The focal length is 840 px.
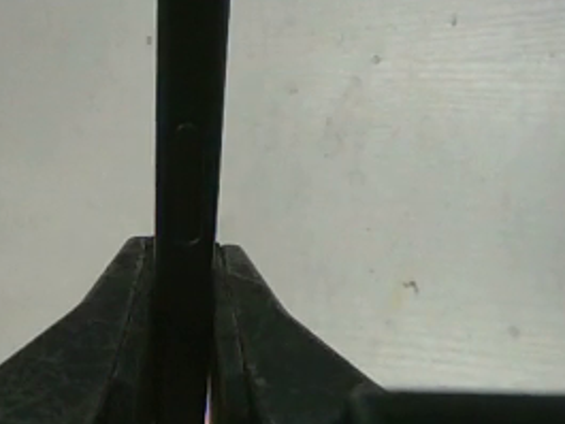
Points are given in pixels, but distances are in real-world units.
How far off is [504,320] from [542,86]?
0.10 meters

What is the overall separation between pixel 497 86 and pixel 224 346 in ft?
0.92

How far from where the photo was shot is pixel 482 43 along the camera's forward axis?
1.160ft

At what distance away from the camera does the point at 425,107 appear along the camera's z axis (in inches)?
14.47

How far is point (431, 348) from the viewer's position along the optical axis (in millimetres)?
371

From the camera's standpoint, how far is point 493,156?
0.35m

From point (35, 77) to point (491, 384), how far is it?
0.30m

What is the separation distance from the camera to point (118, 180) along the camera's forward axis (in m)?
0.45

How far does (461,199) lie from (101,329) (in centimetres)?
28.1

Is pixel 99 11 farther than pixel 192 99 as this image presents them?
Yes

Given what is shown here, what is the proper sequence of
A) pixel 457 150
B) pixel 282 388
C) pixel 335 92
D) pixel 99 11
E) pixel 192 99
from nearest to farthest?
pixel 282 388 < pixel 192 99 < pixel 457 150 < pixel 335 92 < pixel 99 11

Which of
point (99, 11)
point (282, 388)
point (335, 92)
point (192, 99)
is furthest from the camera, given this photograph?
point (99, 11)

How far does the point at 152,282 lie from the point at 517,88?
0.26m

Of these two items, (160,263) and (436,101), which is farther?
(436,101)

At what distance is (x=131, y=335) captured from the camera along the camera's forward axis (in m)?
0.10

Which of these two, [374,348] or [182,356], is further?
[374,348]

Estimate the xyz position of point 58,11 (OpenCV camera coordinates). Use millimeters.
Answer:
(-130, -117, 472)

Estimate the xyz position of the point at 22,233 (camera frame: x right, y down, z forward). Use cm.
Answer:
(-15.6, 1.3, 49.2)

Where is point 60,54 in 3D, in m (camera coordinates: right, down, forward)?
(-0.128, -0.091, 0.472)

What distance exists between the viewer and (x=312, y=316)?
398 mm

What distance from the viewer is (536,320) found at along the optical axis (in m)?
0.35

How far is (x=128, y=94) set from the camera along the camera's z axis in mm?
448
